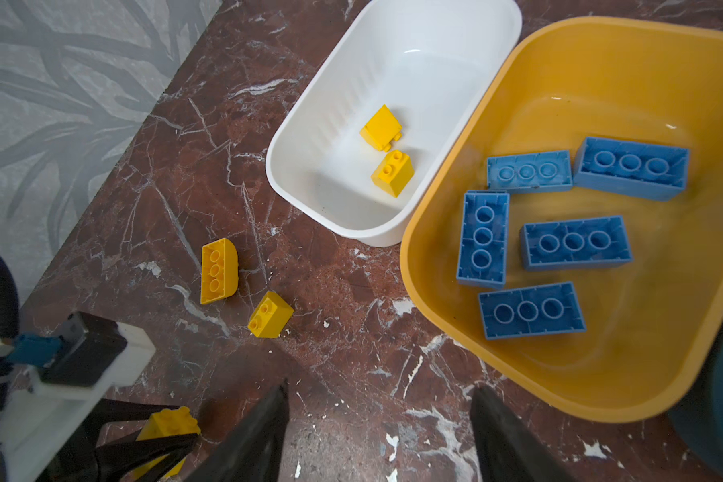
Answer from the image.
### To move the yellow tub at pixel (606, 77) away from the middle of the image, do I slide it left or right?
right

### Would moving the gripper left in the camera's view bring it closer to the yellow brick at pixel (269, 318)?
yes

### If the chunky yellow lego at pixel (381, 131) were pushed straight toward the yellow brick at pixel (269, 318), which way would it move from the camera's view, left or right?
left

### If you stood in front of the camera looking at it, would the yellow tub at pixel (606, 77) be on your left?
yes

